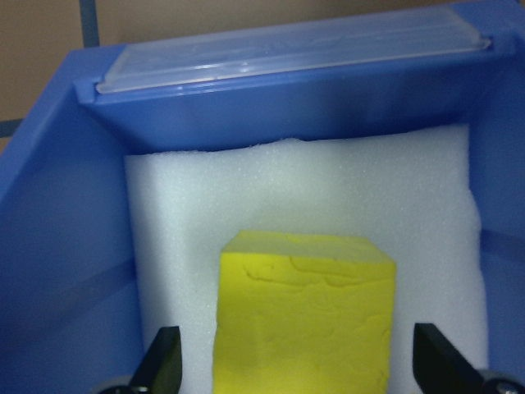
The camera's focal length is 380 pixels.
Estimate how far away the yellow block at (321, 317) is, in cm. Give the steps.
Physical size ≈ 5.8 cm
Edges: (218, 311), (391, 322)
Apparent size = √((391 − 218)² + (322 − 311)²) = 173 px
Distance = focal length × physical size / apparent size = 380 × 5.8 / 173 = 12.7 cm
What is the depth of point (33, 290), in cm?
12.5
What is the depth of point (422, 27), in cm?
15.8
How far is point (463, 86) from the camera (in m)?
0.16
